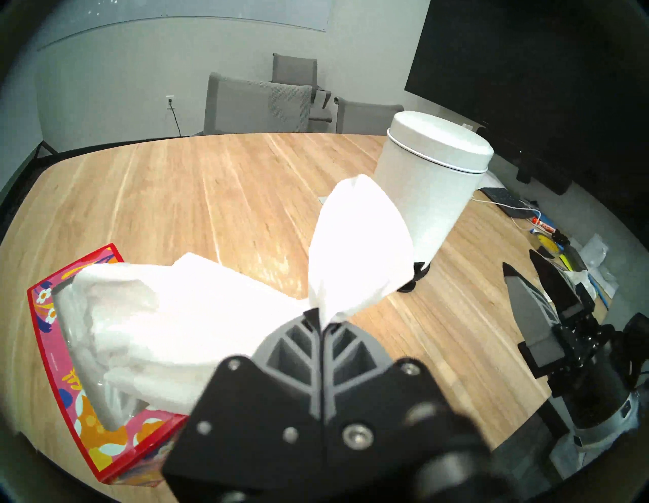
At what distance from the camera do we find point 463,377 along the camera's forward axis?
346 mm

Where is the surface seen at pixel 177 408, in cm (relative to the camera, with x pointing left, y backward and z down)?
(10.4, -15.7, 11.4)

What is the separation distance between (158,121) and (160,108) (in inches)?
4.93

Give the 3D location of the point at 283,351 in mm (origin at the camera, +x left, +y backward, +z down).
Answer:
(14, -90, 38)

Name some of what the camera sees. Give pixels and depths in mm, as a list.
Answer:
- box [105,414]: 141 mm

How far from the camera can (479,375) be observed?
35.1cm

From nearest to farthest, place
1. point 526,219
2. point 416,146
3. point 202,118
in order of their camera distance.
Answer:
point 416,146 → point 526,219 → point 202,118

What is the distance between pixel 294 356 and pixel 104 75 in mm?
2859

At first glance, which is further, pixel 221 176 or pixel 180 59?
pixel 180 59

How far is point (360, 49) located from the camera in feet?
5.94

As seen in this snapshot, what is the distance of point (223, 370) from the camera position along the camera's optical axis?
7.1cm

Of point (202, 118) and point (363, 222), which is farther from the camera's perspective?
point (202, 118)

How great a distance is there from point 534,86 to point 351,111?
0.79 m

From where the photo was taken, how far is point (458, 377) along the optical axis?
1.134 ft

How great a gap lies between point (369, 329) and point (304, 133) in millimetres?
909

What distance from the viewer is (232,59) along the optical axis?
6.637 feet

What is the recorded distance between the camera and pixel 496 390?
33.4 cm

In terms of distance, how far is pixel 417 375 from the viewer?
6.9 cm
